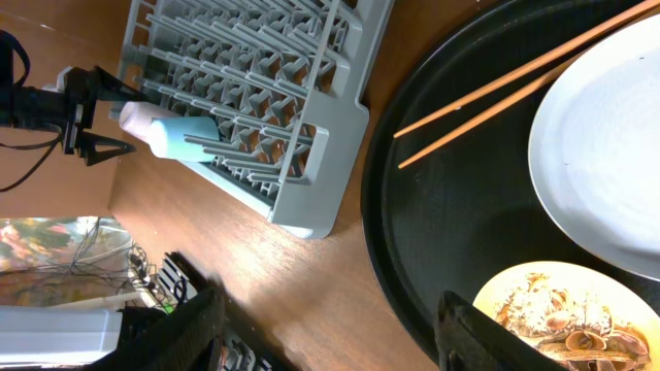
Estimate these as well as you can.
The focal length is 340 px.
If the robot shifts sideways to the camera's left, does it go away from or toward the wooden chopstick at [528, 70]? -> Away from.
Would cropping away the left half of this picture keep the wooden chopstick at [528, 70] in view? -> Yes.
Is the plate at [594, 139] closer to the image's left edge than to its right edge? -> No.
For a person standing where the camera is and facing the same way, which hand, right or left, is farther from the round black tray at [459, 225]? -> Left.
